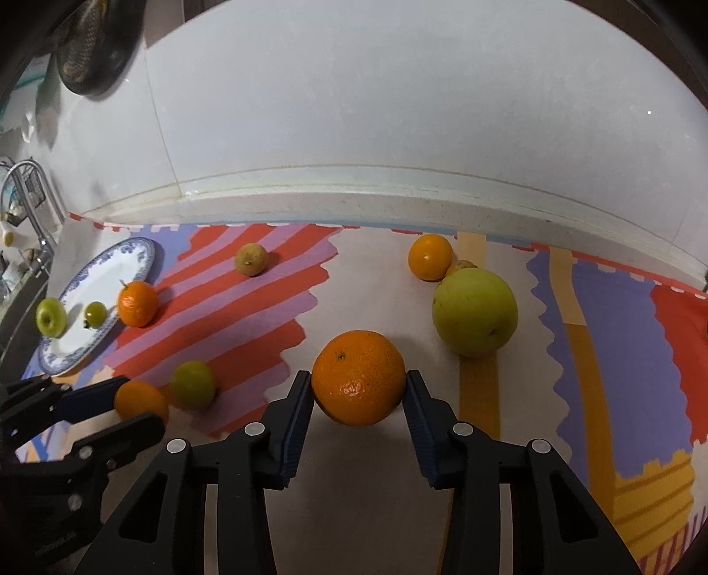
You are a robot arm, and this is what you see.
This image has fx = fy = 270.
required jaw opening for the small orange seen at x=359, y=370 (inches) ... 1.5
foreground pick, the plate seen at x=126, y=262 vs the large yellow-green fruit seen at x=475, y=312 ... large yellow-green fruit
